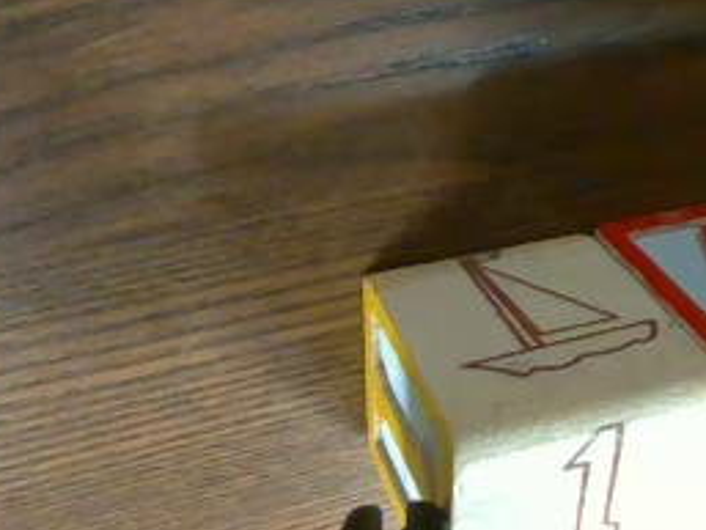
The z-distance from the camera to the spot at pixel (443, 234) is 4.3 in.
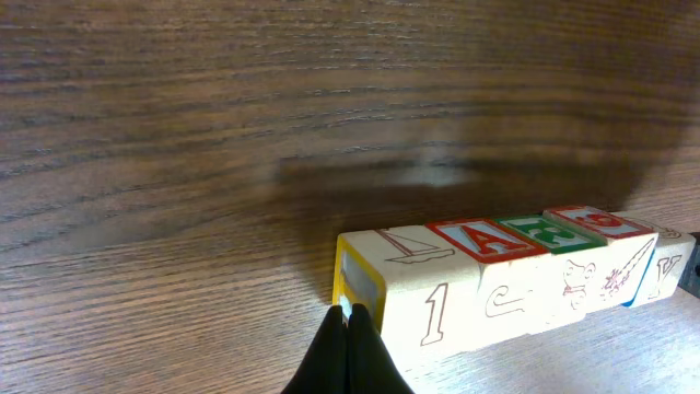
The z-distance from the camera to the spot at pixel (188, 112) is 3.3 in.
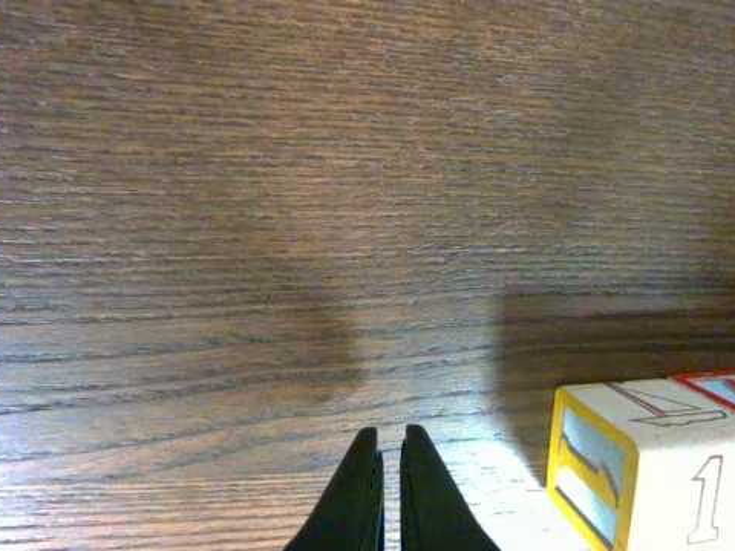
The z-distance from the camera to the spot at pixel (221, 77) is 3.8 in.
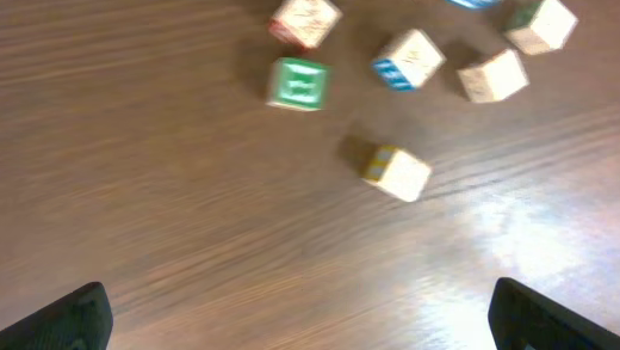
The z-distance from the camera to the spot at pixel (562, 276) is 14.6 in.
